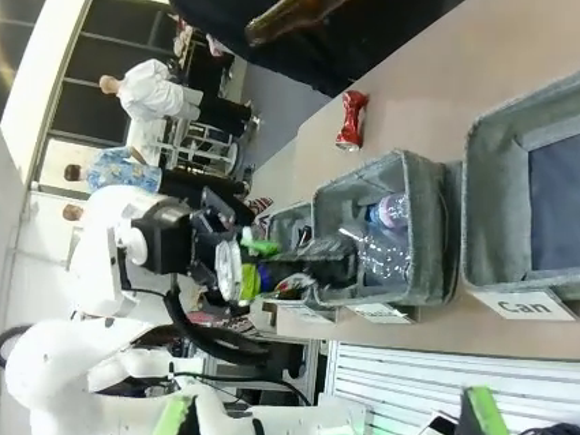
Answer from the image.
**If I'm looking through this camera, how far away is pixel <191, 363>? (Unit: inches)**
92.7 inches

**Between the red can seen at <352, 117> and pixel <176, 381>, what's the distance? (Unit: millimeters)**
1818 millimeters

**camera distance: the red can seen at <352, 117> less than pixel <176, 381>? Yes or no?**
yes

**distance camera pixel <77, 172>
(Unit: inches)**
171.2 inches

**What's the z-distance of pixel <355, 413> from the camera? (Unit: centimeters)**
105.7 centimeters

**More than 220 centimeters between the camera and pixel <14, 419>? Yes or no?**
yes

